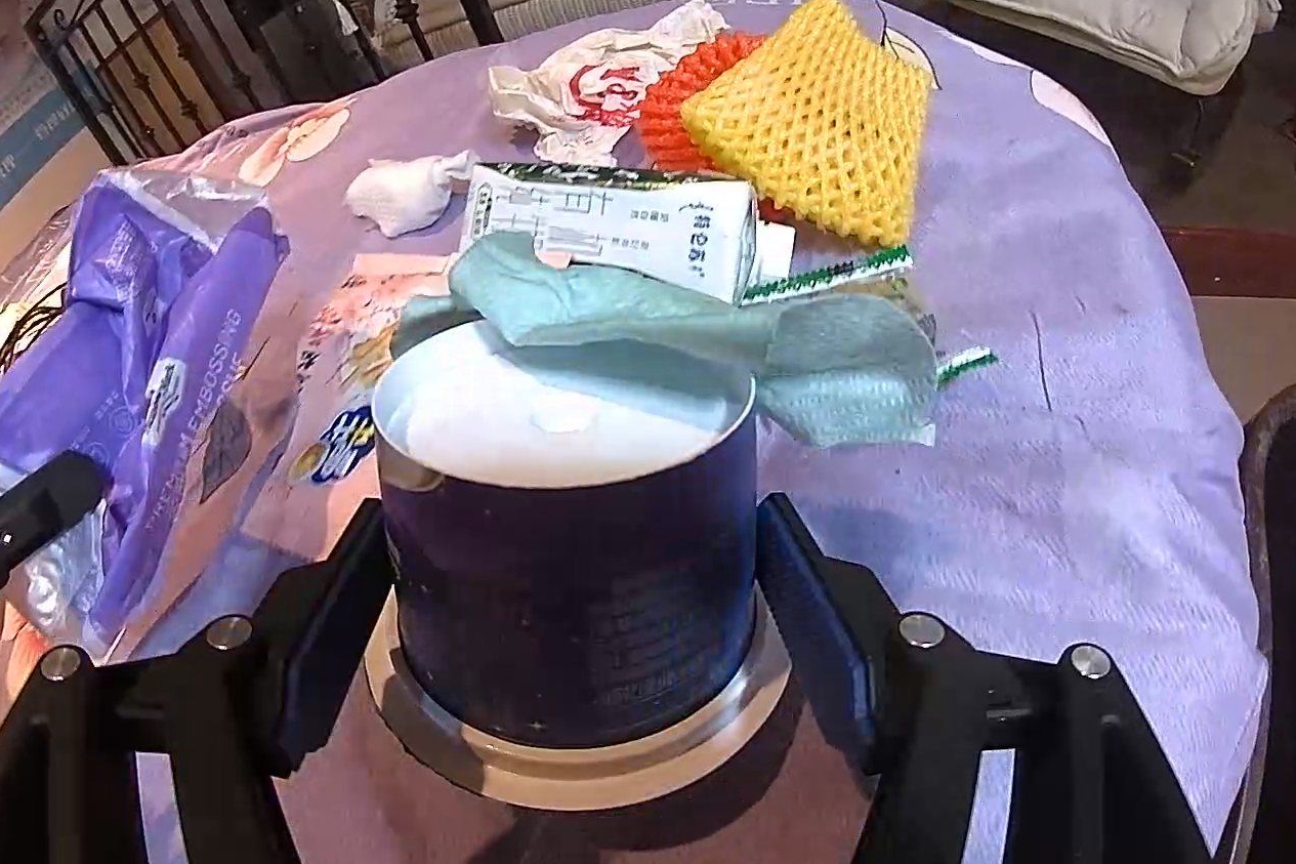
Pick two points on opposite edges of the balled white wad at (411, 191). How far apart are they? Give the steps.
Real size ~ 4.1 cm
Edge pixels: (408, 160), (415, 232)
Size in the image = sqrt((415 - 408)**2 + (232 - 160)**2) = 72 px
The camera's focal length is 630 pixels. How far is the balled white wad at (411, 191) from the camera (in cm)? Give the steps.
Depth = focal length * real size / size in the image = 630 * 4.1 / 72 = 35.9 cm
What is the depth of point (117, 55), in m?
1.09
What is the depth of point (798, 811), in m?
0.10
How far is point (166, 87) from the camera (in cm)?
113.0
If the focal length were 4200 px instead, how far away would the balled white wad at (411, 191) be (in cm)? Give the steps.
Depth = focal length * real size / size in the image = 4200 * 4.1 / 72 = 239.2 cm
